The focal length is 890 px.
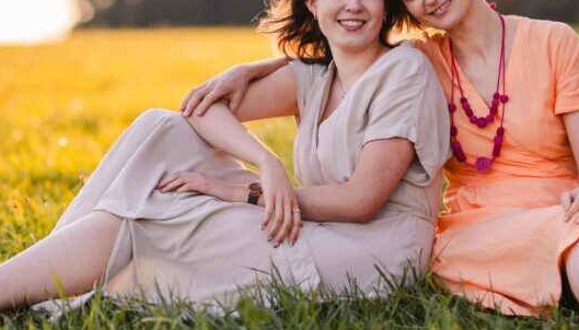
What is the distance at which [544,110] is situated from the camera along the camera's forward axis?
11.3 ft

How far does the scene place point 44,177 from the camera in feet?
19.7

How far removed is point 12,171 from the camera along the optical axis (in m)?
6.11

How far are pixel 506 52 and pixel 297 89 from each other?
88 cm

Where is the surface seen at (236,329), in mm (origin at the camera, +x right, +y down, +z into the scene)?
(-174, 549, 2952)

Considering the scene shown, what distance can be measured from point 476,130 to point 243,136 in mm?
942

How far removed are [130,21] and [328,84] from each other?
58174 millimetres

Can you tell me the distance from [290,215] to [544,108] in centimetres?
110

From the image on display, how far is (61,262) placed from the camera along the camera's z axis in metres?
3.25

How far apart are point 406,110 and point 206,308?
103cm

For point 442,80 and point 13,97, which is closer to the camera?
point 442,80

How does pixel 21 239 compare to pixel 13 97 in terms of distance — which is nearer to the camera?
pixel 21 239

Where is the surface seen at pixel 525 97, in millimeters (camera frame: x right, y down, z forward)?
(938, -267, 3478)

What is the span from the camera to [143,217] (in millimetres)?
3289

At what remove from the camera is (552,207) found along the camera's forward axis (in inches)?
129

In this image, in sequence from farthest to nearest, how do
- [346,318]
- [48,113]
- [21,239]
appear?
[48,113]
[21,239]
[346,318]

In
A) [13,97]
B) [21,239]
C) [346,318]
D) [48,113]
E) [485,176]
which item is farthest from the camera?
[13,97]

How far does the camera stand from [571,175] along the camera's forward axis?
3555 millimetres

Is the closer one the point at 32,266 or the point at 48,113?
the point at 32,266

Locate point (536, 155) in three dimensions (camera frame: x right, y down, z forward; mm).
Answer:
(998, -38, 3528)

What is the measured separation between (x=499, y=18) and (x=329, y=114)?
80 cm

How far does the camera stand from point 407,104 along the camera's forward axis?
3.30 m

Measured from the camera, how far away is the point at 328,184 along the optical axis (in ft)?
11.3
